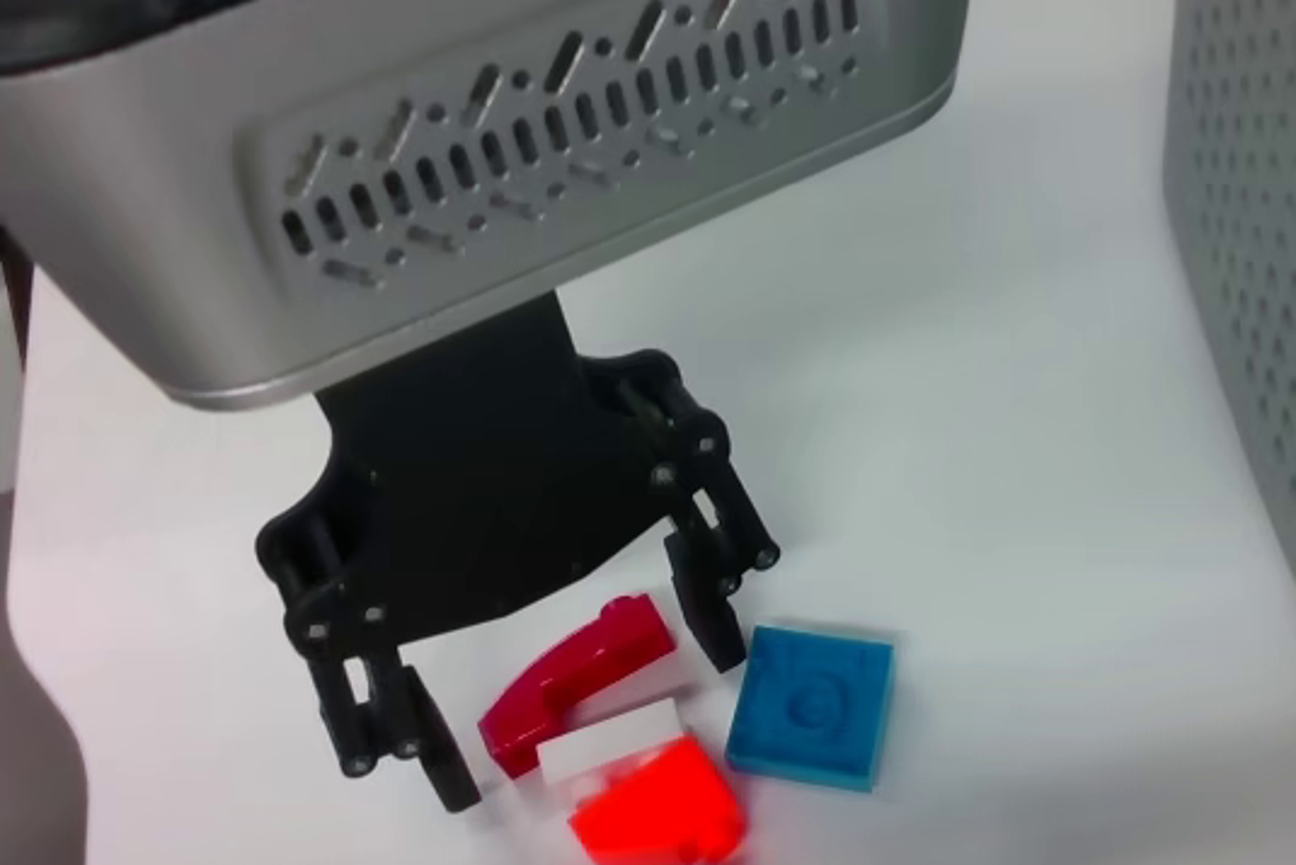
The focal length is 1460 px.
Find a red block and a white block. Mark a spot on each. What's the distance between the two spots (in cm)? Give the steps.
Red block: pixel (626, 638), depth ~ 32.8 cm
White block: pixel (585, 759), depth ~ 31.4 cm
Difference across the image ~ 2.5 cm
Depth difference = 32.8 - 31.4 = 1.4 cm
Total distance = sqrt(difference across the image**2 + depth difference**2) = sqrt(2.5**2 + 1.4**2) = 2.9 cm
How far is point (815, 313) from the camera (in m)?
0.381
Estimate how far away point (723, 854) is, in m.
0.307
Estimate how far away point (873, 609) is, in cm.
33.5
